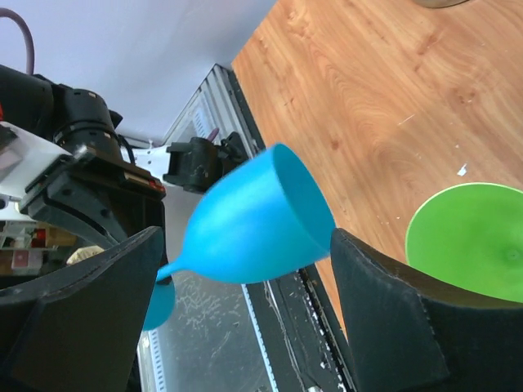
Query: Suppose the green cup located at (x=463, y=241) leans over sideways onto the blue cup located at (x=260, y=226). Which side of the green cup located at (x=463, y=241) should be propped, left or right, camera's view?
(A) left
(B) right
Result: (A) left
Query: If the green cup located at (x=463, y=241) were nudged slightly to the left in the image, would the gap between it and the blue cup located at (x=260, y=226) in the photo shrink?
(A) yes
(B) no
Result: (A) yes
